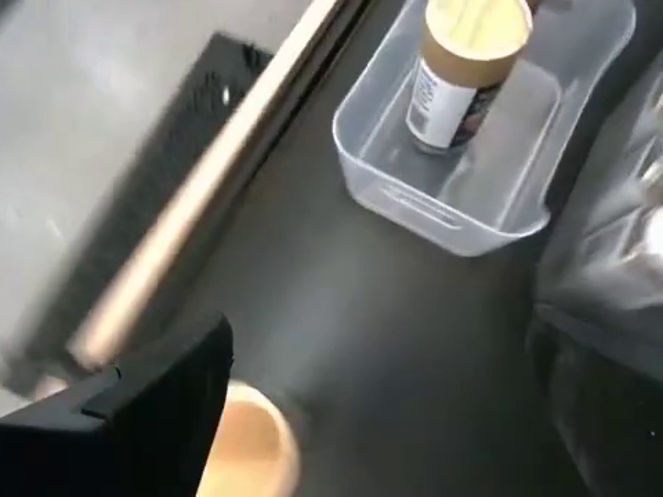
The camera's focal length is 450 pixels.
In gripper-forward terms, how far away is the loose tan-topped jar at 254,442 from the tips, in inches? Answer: 3.0
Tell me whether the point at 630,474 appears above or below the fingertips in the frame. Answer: below
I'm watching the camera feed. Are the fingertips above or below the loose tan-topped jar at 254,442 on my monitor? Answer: above
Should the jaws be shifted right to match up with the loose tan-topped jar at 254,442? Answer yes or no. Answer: no
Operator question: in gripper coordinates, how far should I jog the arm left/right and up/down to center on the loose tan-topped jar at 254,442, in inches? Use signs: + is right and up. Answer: (-2.0, -4.2)
